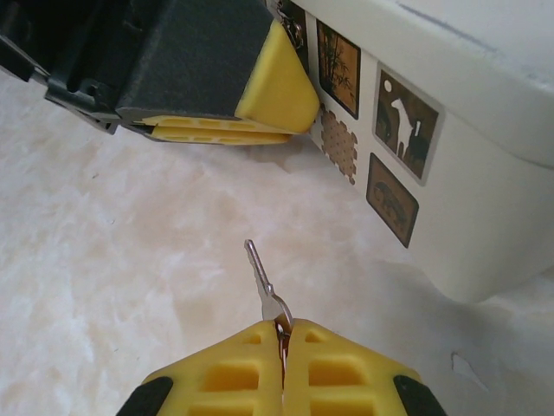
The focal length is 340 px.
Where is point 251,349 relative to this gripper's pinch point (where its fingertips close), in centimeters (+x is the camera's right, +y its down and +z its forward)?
(-0.6, -0.5, -1.9)

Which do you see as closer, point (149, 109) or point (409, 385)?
point (409, 385)

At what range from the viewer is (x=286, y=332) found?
0.084 meters

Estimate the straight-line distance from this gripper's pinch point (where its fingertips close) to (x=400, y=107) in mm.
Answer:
73

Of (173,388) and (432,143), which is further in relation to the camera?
(432,143)

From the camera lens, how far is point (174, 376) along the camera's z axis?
0.064 metres

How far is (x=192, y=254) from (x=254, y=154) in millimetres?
79

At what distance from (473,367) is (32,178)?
0.357m

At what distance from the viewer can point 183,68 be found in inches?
4.09

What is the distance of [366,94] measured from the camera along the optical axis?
0.108m

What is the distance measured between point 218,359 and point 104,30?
0.341 feet

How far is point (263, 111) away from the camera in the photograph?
0.380 feet

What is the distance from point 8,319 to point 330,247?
8.66 inches

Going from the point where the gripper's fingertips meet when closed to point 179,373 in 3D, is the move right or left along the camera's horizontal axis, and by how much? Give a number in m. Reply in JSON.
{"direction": "left", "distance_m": 0.019}

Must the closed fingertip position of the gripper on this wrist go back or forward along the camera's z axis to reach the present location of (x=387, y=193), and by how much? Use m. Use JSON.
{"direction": "forward", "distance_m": 0.031}

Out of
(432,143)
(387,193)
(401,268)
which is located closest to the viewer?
(432,143)

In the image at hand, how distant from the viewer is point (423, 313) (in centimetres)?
15.1

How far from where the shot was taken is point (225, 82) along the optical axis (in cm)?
10.8

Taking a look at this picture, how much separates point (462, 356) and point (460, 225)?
76 millimetres

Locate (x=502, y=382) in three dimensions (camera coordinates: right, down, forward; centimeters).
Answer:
(8.7, 6.6, 13.0)

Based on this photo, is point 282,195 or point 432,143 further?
point 282,195

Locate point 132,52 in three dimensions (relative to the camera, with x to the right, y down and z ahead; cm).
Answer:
(-4.7, -5.1, 10.9)

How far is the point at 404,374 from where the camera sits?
0.212 ft

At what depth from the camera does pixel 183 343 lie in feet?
0.587

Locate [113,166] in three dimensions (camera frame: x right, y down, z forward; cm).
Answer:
(-13.3, -3.7, 27.6)

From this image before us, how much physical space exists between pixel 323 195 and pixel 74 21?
0.460ft

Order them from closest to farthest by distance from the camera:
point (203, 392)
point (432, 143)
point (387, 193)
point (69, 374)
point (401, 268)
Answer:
point (203, 392), point (432, 143), point (387, 193), point (401, 268), point (69, 374)
